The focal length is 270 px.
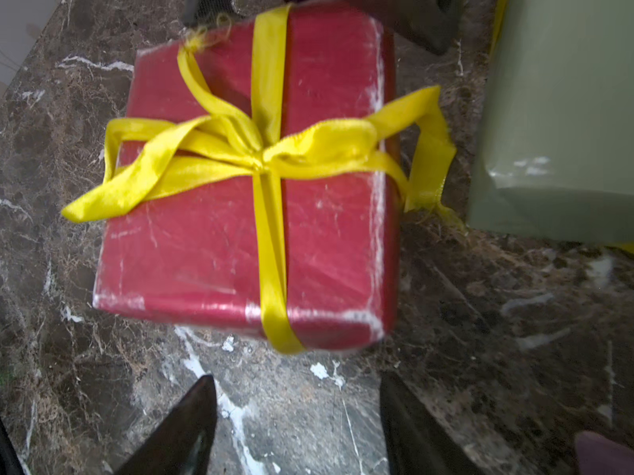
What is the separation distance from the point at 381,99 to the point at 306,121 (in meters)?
0.027

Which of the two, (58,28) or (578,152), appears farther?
(58,28)

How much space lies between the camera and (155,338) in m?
0.191

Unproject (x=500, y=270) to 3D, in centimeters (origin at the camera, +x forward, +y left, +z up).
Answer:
(14.8, -9.5, -1.6)

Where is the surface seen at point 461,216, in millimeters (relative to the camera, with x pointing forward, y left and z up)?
(157, -80, 11)

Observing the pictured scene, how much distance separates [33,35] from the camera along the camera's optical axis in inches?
13.89

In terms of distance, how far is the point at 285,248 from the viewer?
8.9 centimetres

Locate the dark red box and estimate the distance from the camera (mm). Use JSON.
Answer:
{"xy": [205, 254], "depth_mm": 97}

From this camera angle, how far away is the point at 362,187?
0.088m

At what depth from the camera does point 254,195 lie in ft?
0.309

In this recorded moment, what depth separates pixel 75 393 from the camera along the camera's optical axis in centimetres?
20.0

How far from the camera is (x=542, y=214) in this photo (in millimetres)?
113

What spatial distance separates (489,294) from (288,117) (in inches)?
5.16

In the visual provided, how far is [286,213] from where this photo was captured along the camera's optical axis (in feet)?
0.300

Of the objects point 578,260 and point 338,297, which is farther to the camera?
point 578,260

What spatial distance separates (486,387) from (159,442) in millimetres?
146

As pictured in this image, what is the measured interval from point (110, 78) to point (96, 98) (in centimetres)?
2.4

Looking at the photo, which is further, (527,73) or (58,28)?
(58,28)
